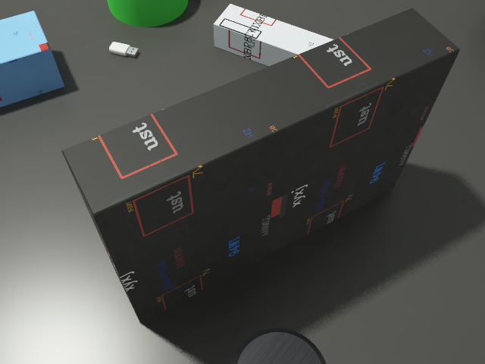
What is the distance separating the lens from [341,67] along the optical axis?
0.388 metres

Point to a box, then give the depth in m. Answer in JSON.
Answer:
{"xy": [259, 158], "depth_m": 0.368}

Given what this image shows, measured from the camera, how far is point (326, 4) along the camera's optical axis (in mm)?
738

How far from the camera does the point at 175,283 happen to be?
17.93 inches

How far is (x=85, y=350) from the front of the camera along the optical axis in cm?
46.7

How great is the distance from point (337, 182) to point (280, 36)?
0.250 metres

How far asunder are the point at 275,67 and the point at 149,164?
0.122m

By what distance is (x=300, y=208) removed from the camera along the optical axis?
0.473 m

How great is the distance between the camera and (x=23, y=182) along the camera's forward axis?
56.4 centimetres

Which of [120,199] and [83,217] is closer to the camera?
[120,199]

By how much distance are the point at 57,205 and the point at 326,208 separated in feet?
0.914

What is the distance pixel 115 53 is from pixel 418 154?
39.4 cm

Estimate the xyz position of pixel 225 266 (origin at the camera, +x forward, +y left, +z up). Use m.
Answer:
(0.485, 0.016, -0.078)

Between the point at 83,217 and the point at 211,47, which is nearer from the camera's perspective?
the point at 83,217

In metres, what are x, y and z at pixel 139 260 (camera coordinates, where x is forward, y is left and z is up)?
(0.389, 0.076, -0.058)

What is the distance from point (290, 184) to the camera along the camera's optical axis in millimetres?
426

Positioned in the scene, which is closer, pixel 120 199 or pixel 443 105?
pixel 120 199

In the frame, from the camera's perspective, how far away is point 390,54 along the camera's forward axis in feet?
1.301
